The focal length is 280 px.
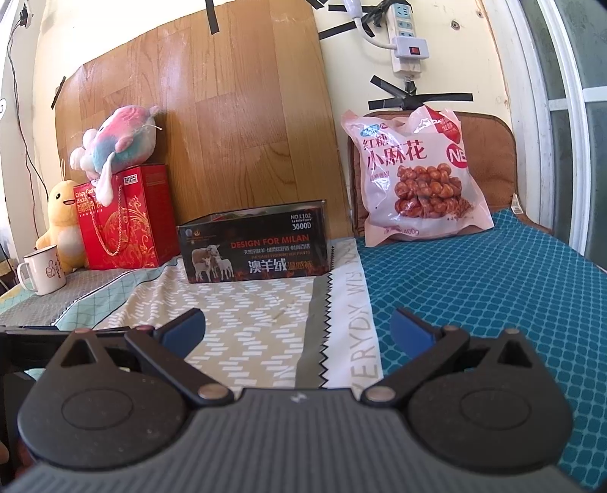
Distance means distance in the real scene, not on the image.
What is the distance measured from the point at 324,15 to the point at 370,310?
55.1 cm

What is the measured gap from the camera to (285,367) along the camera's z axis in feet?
0.618

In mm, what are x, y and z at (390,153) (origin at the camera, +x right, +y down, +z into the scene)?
(142, -135, 397)

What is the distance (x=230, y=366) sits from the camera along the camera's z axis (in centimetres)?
19.7

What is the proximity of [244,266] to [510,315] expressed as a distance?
1.000 ft

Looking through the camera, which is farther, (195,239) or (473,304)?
(195,239)

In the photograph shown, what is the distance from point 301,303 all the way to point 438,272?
156mm

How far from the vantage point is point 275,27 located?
44.1cm

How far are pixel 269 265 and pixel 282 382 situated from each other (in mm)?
196

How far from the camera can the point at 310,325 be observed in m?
0.235

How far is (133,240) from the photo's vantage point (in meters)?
0.484

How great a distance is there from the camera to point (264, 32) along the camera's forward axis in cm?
44.6

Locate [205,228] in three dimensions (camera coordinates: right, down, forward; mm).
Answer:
(-117, -20, 357)

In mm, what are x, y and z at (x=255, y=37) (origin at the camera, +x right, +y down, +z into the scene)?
(-80, -408, 450)

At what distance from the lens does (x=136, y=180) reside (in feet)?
1.485

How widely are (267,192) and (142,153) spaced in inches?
10.19

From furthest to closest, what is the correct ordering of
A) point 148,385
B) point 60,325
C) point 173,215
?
point 173,215
point 60,325
point 148,385

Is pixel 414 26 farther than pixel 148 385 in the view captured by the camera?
Yes

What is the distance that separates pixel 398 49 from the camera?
381 mm

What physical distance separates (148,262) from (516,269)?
1.921 feet

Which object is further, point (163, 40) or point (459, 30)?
point (163, 40)

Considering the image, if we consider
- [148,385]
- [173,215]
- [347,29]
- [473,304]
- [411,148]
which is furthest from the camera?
[173,215]

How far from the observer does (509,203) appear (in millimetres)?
467
